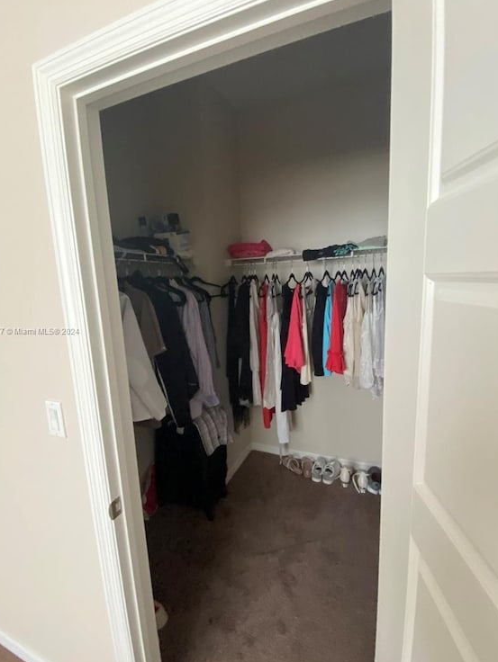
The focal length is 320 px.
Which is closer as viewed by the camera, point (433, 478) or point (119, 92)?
point (433, 478)

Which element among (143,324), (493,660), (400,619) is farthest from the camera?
(143,324)

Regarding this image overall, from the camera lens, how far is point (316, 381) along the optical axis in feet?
8.60

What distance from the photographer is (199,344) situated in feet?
6.50

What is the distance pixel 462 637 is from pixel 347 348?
167 centimetres

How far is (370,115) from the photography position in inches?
87.0

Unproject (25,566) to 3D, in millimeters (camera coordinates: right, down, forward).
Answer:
(-854, 900, 1227)

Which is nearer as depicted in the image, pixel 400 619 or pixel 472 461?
pixel 472 461

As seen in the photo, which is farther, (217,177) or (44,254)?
(217,177)

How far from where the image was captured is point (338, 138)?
232cm

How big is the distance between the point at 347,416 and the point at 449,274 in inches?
89.2

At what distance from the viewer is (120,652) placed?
3.39 ft

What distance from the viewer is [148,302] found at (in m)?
1.72

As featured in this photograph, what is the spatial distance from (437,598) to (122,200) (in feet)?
7.53

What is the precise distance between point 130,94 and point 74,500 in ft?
3.87

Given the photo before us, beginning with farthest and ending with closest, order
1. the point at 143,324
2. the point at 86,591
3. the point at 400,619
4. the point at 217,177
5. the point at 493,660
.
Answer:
the point at 217,177 → the point at 143,324 → the point at 86,591 → the point at 400,619 → the point at 493,660

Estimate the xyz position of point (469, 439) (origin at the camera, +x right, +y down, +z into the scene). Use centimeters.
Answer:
(31, 15, 45)

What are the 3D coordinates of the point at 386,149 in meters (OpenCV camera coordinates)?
(0.96, -1.27, 2.24)

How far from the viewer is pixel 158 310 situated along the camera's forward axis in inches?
71.3

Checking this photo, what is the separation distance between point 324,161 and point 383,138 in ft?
1.33

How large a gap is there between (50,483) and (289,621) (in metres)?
1.24

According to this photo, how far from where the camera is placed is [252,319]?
2.36 meters

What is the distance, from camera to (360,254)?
2158 mm
